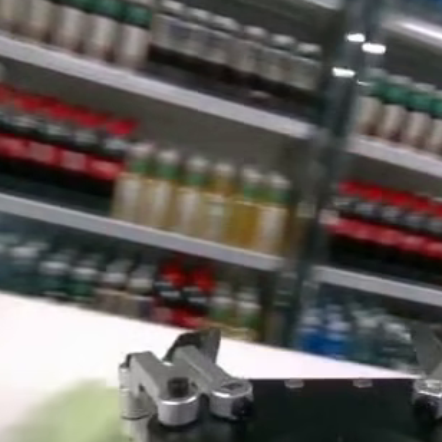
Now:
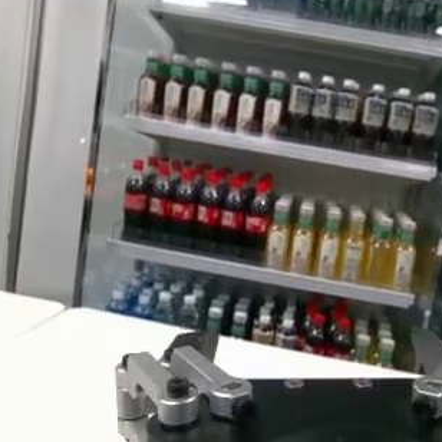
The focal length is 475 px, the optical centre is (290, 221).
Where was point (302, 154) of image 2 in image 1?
[164, 94]
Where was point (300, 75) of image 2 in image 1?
[167, 3]
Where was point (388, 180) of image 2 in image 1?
[261, 134]
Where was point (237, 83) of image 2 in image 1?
[89, 2]
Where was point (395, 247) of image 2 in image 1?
[263, 206]
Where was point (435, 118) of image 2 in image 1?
[314, 72]
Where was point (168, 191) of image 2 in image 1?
[0, 123]
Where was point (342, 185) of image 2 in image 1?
[214, 138]
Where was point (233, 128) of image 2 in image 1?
[82, 55]
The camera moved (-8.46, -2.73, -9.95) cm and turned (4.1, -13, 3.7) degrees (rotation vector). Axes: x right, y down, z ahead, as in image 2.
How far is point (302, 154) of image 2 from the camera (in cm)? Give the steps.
Same point in image 1: (164, 94)
Lens distortion: small
With the camera's turn undone = (164, 94) rotated by (-4.1, 13, -3.7) degrees = (269, 138)
Shift in x = 269 - 302 = -33 px
Pixels from centre = 269 - 290 = -21 px
Depth = (focal length · move right - pixels from centre · move ahead) / shift = (475 · (-8.46) - (-21) · (-9.95)) / (-33) = (-4018.5 - 208.95) / (-33) = -4227.45 / (-33) = 128.1 cm
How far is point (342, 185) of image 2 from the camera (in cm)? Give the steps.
Same point in image 1: (214, 138)
Lens distortion: small
With the camera's turn undone = (214, 138) rotated by (-4.1, 13, -3.7) degrees = (319, 175)
Shift in x = 319 - 342 = -23 px
Pixels from centre = 319 - 290 = 29 px
Depth = (focal length · move right - pixels from centre · move ahead) / shift = (475 · (-8.46) - 29 · (-9.95)) / (-23) = (-4018.5 - (-288.55)) / (-23) = -3729.95 / (-23) = 162.2 cm
